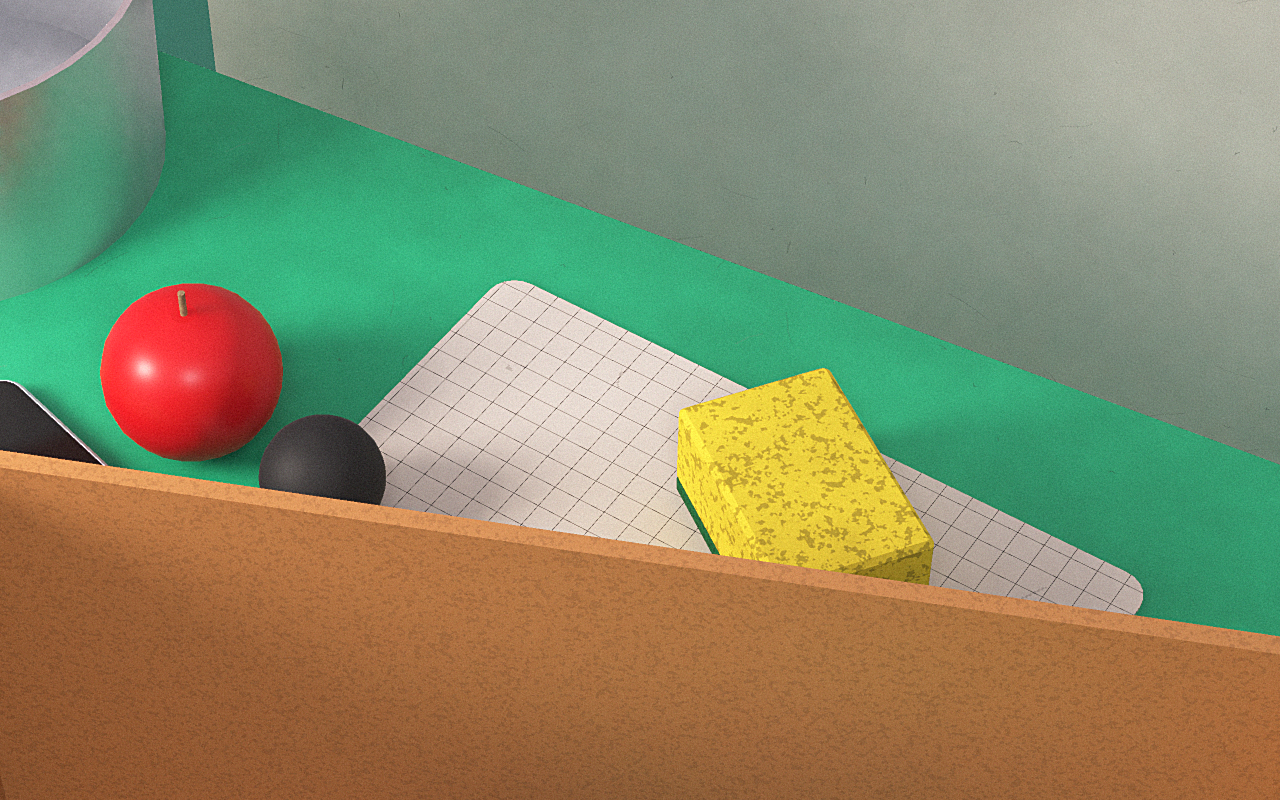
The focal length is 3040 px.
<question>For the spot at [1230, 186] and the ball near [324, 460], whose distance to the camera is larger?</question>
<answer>the spot at [1230, 186]</answer>
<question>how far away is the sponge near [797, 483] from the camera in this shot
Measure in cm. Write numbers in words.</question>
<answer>one hundred centimetres</answer>
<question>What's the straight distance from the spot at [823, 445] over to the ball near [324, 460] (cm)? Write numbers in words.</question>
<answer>seventeen centimetres</answer>
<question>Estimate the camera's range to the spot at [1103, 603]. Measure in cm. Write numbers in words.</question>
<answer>one hundred two centimetres</answer>
